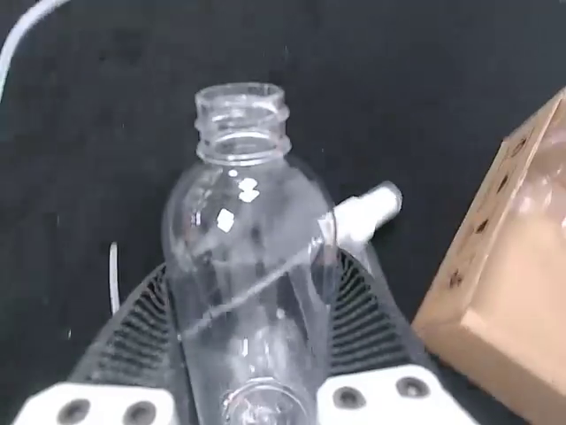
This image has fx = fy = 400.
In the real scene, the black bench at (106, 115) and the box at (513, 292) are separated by 0.248 m, point to point.
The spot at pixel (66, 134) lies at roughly 0.226 m from the camera.
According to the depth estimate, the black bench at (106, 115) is 0.233 m from the camera.
